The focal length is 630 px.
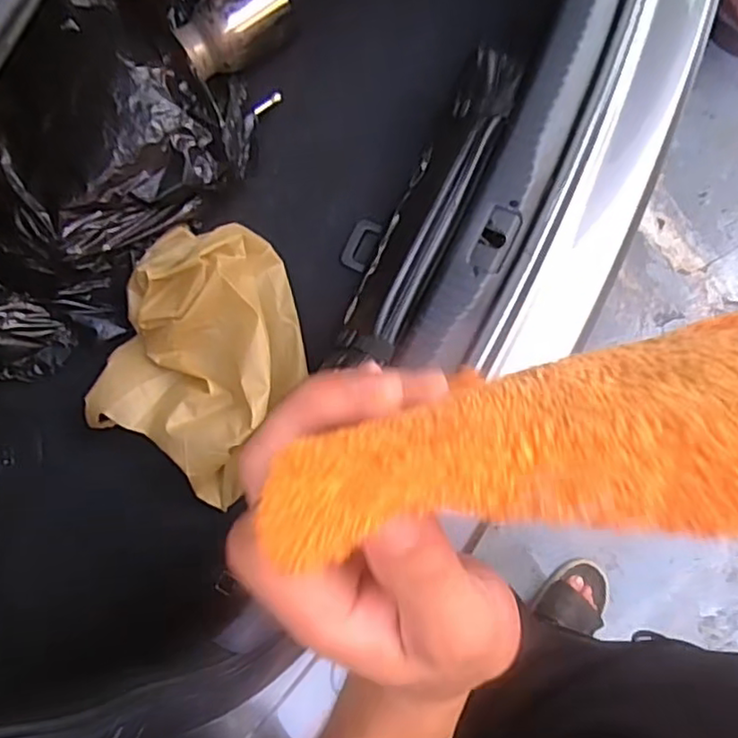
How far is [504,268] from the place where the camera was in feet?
2.251

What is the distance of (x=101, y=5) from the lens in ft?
2.560

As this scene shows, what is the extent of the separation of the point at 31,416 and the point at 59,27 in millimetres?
478

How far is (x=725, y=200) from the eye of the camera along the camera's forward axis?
4.350ft

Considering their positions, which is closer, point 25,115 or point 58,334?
point 25,115

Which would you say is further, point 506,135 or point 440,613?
point 506,135

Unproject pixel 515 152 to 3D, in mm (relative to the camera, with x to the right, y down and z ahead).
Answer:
(155, -229, 704)

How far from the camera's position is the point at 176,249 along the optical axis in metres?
0.836

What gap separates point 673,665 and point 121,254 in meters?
0.772

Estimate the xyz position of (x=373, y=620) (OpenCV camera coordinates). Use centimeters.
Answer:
(0.1, 7.7, 18.7)

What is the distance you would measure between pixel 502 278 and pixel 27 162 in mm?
562

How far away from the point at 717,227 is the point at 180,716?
1307mm

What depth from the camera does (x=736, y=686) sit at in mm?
327

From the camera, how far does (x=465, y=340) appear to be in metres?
0.672

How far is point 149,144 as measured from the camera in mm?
756

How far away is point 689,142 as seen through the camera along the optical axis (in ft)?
4.439

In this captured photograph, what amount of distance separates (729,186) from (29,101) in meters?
1.261

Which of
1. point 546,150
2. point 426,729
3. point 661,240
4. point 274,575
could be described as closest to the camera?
point 274,575

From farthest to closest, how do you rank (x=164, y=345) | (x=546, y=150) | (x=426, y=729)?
1. (x=164, y=345)
2. (x=546, y=150)
3. (x=426, y=729)

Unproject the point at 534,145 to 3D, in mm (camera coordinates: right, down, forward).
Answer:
(174, -234, 698)

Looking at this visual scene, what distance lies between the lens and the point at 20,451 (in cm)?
84.7

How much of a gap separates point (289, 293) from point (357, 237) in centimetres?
12.8

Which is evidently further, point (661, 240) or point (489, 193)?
point (661, 240)
